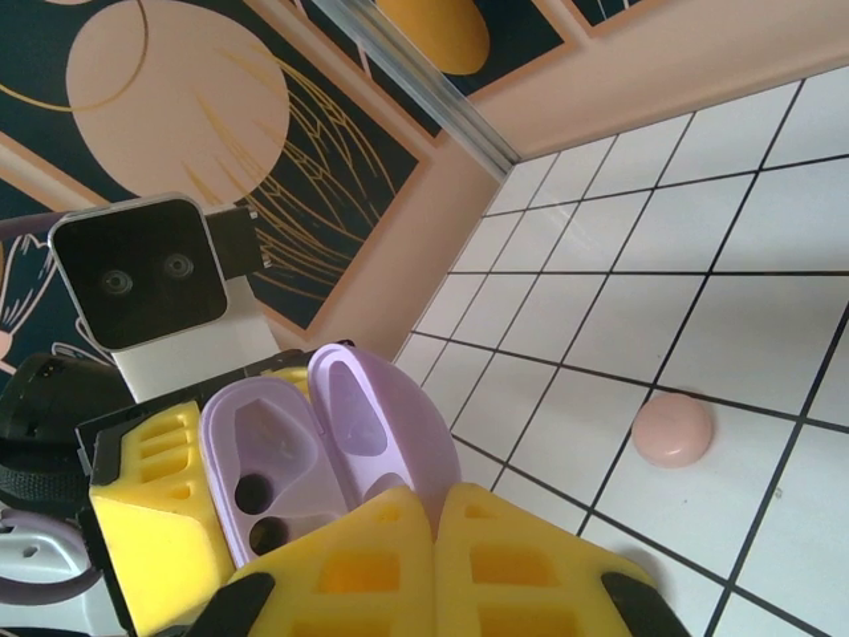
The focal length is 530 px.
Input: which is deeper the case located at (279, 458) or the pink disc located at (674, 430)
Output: pink disc
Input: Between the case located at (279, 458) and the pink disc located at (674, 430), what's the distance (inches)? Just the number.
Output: 11.6
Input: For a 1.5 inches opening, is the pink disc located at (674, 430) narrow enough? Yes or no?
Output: No
